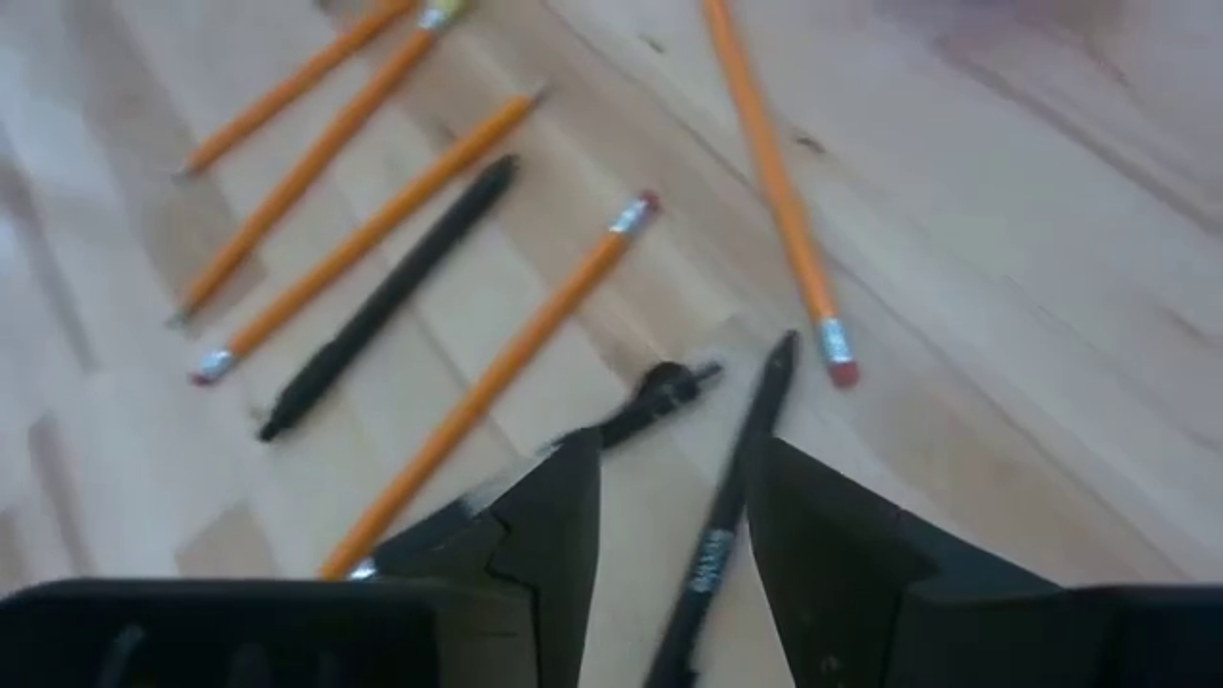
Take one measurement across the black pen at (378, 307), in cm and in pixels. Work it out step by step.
Actual size ≈ 14.4 cm
Opposite edges: (260, 440), (515, 155)
Size in the image = √((515 - 260)² + (440 - 155)²) = 382 px
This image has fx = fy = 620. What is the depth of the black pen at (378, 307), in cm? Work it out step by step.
Depth = focal length · actual size / size in the image = 620 · 14.4 / 382 = 23.4 cm
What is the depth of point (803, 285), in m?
0.196
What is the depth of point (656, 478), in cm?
19.4
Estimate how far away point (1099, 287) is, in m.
0.176
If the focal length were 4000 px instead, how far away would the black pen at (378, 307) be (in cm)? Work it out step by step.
Depth = focal length · actual size / size in the image = 4000 · 14.4 / 382 = 150.8 cm
